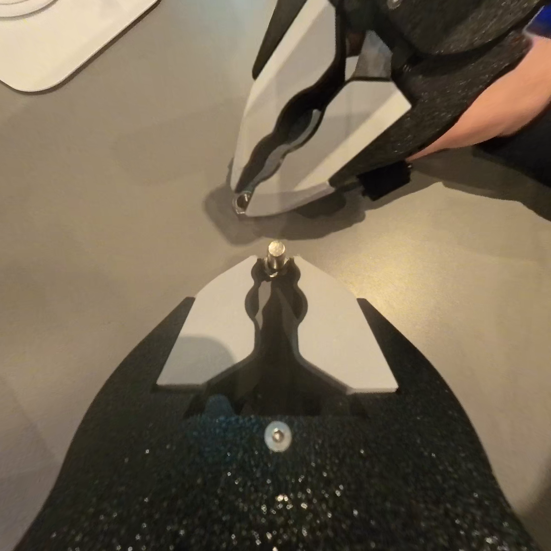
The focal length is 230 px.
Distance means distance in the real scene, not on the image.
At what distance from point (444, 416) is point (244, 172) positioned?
0.136 meters

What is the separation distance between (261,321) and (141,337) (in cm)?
7.3

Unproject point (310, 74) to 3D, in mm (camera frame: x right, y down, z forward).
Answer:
(16, -91, 104)

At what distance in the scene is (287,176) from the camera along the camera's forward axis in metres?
0.118

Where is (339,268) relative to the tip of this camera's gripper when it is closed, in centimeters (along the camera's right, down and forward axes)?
(4.1, 0.5, 0.6)

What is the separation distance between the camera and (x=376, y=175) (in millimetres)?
134

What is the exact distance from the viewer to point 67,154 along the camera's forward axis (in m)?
0.173

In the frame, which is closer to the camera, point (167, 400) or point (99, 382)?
point (167, 400)

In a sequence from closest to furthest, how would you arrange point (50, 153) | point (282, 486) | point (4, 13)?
point (282, 486), point (50, 153), point (4, 13)

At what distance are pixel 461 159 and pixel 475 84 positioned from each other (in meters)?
0.113

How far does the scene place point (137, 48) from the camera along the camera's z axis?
7.87 inches

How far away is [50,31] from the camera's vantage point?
0.656 ft

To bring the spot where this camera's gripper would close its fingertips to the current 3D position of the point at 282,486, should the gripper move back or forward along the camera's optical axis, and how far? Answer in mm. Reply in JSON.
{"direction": "back", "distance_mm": 101}

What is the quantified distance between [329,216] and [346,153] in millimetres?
58

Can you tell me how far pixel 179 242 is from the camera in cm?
15.5

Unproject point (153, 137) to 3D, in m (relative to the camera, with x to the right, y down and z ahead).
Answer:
(-0.093, -0.105, 0.177)

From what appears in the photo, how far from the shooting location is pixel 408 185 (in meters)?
0.166

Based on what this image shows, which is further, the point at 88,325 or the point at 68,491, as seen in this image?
the point at 88,325

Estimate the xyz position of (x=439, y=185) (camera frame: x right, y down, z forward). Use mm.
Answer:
(117, -64, 165)

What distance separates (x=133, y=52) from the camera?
199mm

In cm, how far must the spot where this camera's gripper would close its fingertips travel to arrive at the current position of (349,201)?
7.0

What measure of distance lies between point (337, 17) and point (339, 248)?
0.353 ft

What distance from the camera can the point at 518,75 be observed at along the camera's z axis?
4.31 inches

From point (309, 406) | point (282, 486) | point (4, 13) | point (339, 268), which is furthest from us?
point (4, 13)

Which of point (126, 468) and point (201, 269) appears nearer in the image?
point (126, 468)

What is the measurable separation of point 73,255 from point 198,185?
9.4cm

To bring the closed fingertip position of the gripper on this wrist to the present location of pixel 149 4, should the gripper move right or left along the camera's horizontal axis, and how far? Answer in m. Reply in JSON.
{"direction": "left", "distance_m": 0.114}
